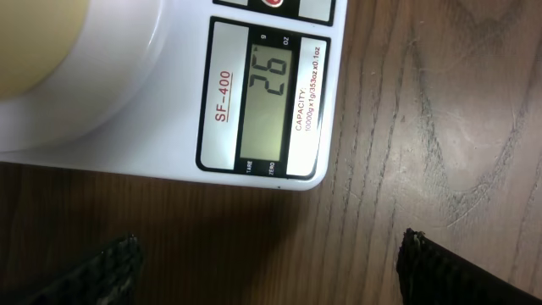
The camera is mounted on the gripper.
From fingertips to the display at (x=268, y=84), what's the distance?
Roughly 7.3 cm
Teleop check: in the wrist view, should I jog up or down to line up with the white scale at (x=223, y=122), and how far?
Up by 3.0 cm
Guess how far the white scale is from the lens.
Roughly 12.5 cm
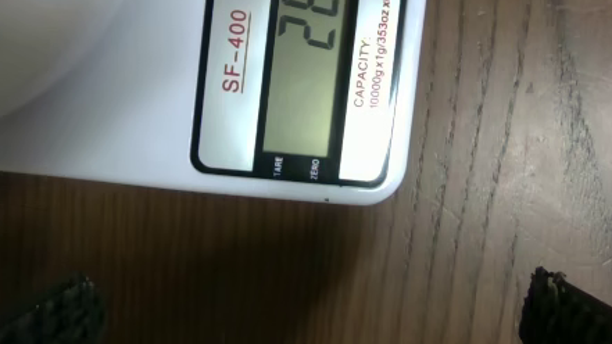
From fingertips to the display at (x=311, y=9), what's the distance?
Roughly 7.9 cm
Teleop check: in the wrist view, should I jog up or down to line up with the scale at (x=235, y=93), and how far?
Up by 3.0 cm
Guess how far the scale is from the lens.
Roughly 12.5 cm
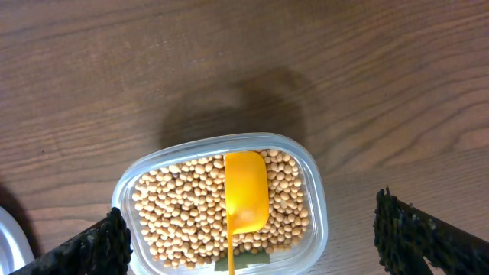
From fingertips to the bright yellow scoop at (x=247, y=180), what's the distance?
Roughly 9.5 cm
